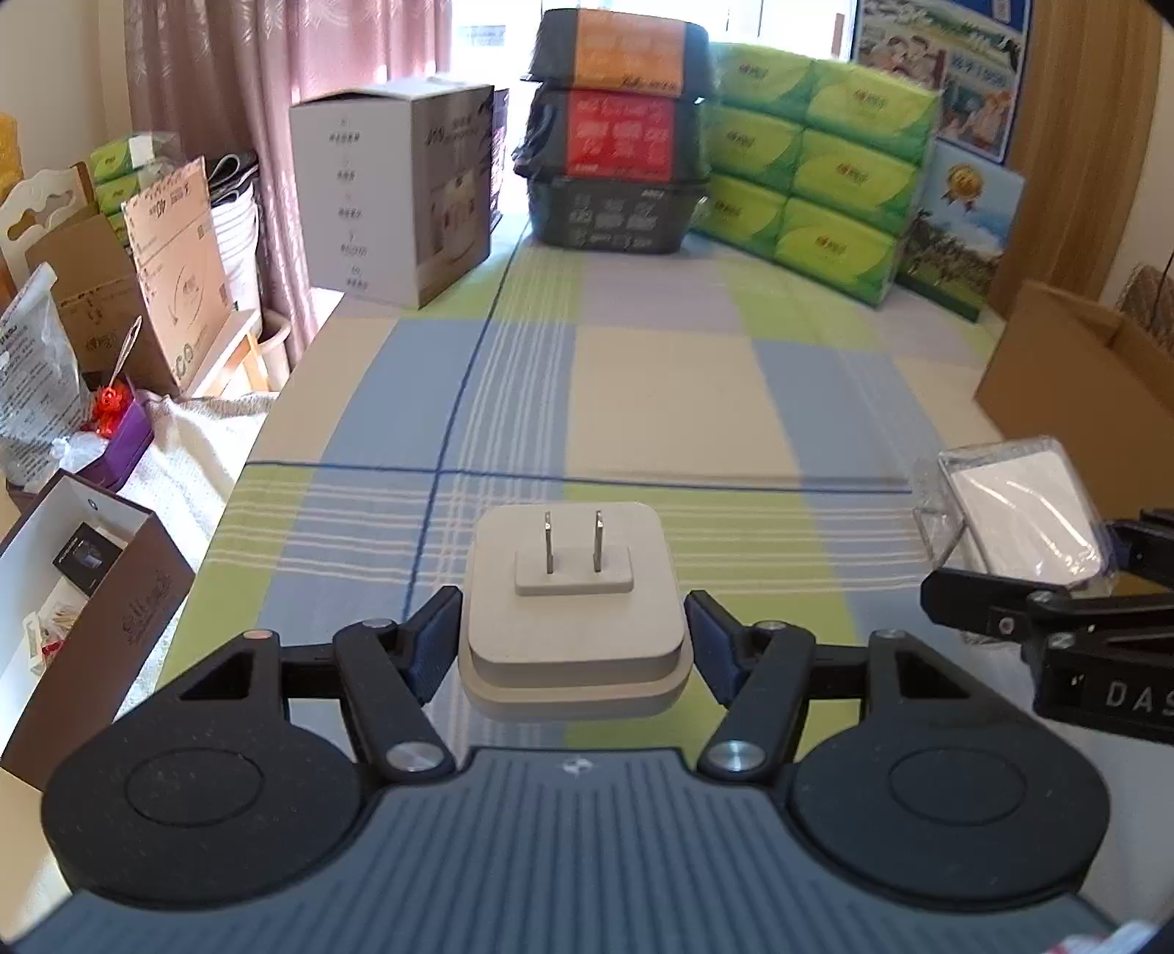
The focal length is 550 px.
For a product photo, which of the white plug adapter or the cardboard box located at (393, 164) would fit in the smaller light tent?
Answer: the white plug adapter
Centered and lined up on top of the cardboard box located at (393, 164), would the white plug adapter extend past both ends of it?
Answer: no
